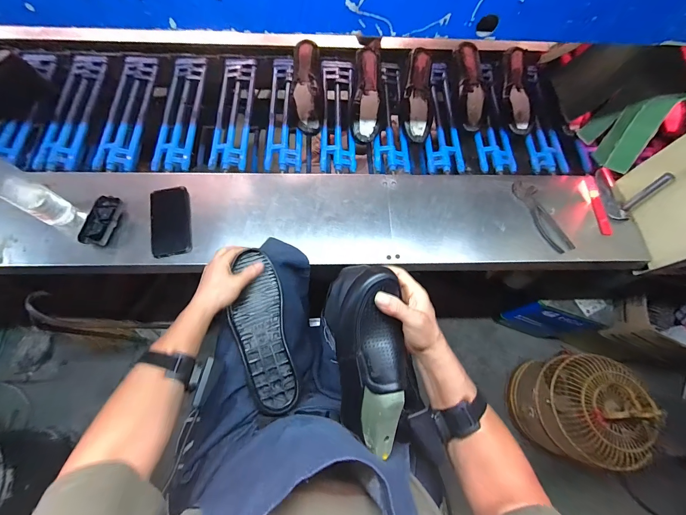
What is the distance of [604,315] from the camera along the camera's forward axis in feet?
3.73

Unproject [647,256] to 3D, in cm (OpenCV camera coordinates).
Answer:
(72.8, -0.3, 73.4)

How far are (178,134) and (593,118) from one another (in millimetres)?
1135

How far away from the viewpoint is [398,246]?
2.279 feet

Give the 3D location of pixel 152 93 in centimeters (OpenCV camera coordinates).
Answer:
(-54.8, -47.2, 88.6)

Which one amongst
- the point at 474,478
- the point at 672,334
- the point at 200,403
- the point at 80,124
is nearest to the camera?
the point at 474,478

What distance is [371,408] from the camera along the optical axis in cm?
40.6

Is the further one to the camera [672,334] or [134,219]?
[672,334]

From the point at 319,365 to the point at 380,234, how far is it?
31.4cm

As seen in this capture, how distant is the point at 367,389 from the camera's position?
40.3cm

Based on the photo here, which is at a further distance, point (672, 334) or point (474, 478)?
point (672, 334)

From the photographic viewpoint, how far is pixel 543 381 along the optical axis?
1184mm

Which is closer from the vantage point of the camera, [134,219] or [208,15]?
[208,15]

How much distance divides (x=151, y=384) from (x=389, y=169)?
2.251 ft

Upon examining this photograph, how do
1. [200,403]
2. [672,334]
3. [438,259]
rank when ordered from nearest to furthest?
[200,403], [438,259], [672,334]

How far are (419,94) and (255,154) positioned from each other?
57.5 cm

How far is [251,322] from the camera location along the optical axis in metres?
0.54

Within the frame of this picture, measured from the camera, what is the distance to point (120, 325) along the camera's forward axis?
39.95 inches

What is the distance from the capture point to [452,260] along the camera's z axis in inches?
26.87

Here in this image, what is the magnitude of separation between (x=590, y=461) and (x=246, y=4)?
1445 millimetres

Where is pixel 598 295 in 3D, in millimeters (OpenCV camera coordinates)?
(932, 137, 1121)

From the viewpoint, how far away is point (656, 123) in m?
0.65

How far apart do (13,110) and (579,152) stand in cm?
168.4
